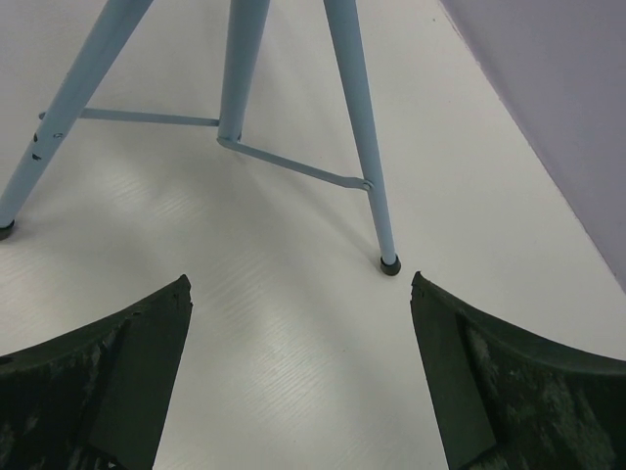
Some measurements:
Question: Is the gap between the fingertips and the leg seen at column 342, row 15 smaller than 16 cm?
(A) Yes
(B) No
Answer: (A)

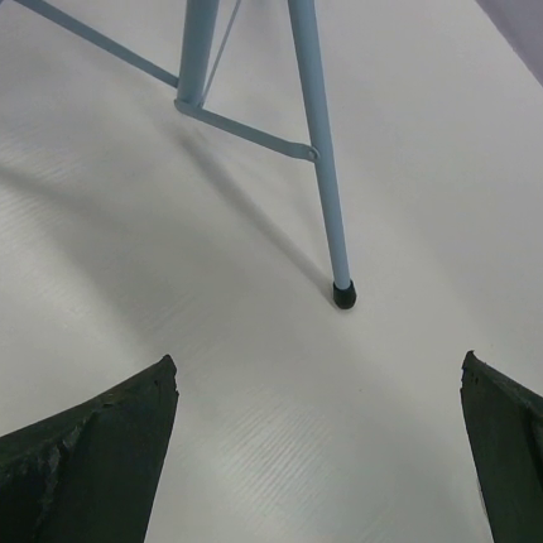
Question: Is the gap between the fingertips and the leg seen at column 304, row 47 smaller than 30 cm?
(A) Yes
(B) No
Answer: (A)

